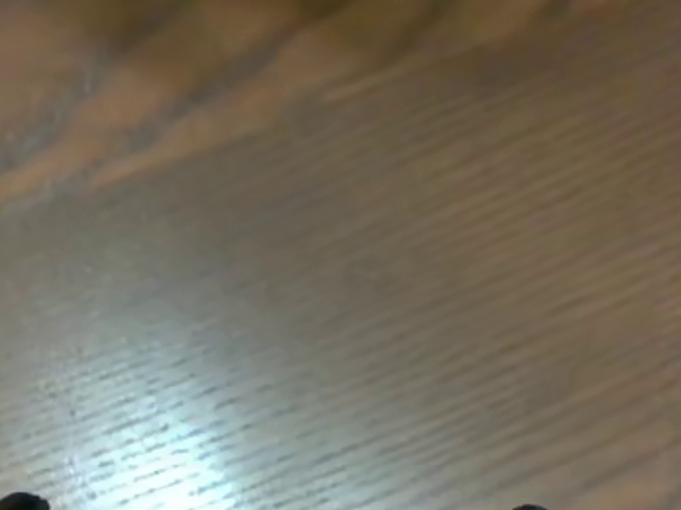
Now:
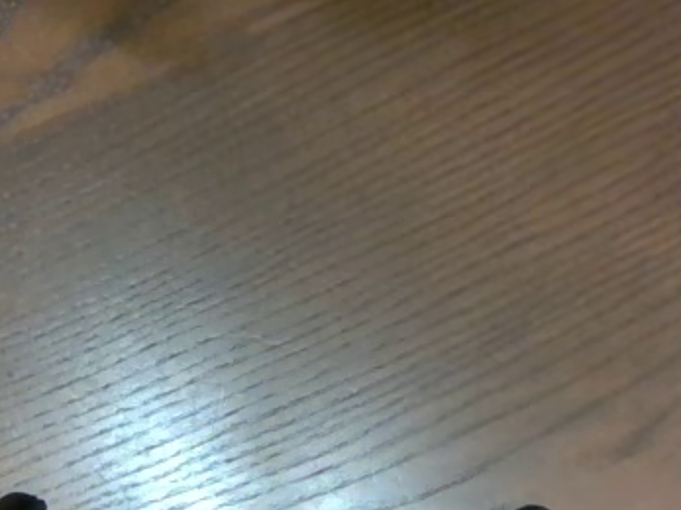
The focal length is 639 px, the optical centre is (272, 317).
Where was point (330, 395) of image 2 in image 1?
[380, 444]
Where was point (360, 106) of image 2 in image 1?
[424, 172]
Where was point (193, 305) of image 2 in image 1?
[254, 353]
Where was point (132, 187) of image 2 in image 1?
[204, 239]
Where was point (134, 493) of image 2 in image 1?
out of view
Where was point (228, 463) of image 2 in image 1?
[277, 508]
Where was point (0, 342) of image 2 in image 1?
[66, 381]
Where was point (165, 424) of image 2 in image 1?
[219, 467]
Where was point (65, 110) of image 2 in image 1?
[147, 166]
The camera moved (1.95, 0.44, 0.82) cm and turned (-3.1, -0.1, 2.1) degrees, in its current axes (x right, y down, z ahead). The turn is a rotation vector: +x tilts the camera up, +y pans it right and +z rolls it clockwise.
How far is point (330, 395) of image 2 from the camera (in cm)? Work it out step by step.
In image 1: (380, 444)
Lens distortion: small
Without the rotation = (380, 444) rotated by (3.1, 0.1, -2.1) degrees = (384, 404)
Parallax in x = 384 − 330 = 54 px
Pixels from centre = 384 − 272 = 112 px
Depth = (focal length × move right − pixels from centre × move ahead) / parallax = (639 × 1.95 − 112 × 0.82) / 54 = (1246.05 − 91.84) / 54 = 1154.21 / 54 = 21.4 cm
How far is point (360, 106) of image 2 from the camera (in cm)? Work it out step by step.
In image 1: (424, 172)
Lens distortion: small
Without the rotation = (424, 172) rotated by (3.1, 0.1, -2.1) degrees = (421, 129)
Parallax in x = 421 − 360 = 61 px
Pixels from centre = 421 − 272 = 149 px
Depth = (focal length × move right − pixels from centre × move ahead) / parallax = (639 × 1.95 − 149 × 0.82) / 61 = (1246.05 − 122.18) / 61 = 1123.87 / 61 = 18.4 cm
